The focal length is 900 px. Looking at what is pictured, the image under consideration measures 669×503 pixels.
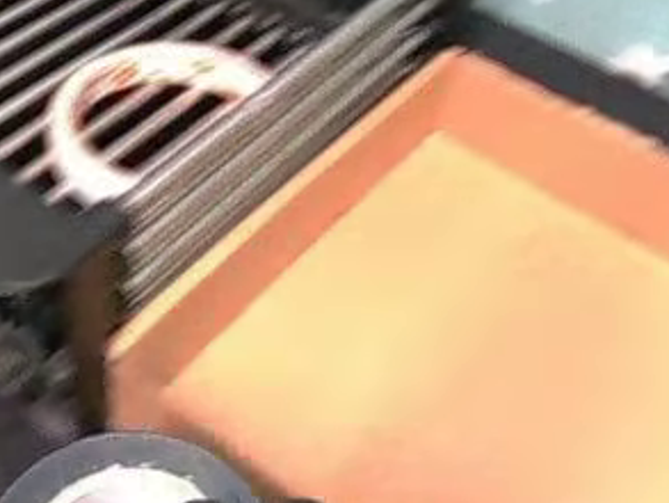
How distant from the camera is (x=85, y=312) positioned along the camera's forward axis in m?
0.216

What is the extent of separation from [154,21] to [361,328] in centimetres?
17.8

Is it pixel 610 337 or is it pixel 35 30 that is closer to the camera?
pixel 610 337

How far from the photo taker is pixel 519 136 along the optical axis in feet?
1.223

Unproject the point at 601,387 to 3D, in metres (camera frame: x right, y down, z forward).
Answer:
(0.088, 0.045, 0.312)

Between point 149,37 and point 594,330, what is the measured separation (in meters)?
0.224

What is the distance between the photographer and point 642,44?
17.57 inches

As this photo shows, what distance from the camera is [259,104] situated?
266 mm

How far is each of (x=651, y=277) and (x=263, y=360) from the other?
15.4 cm

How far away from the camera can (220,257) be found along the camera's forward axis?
0.892ft

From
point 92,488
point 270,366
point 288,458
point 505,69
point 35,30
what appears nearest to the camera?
point 92,488

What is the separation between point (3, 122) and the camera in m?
0.342

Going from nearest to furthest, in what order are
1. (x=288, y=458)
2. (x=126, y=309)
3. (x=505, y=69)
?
1. (x=126, y=309)
2. (x=288, y=458)
3. (x=505, y=69)

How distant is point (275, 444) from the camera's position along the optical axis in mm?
275

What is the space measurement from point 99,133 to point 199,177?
10.9cm

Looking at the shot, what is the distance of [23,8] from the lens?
38.8 centimetres

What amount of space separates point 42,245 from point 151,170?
0.047 meters

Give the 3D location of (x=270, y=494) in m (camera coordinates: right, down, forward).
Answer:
(-0.017, 0.063, 0.233)

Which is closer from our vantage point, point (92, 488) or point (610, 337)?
point (92, 488)

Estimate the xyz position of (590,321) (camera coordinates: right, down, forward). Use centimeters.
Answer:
(8.9, 2.5, 33.2)

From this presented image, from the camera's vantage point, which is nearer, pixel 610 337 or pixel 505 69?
pixel 610 337

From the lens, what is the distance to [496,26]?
462 millimetres
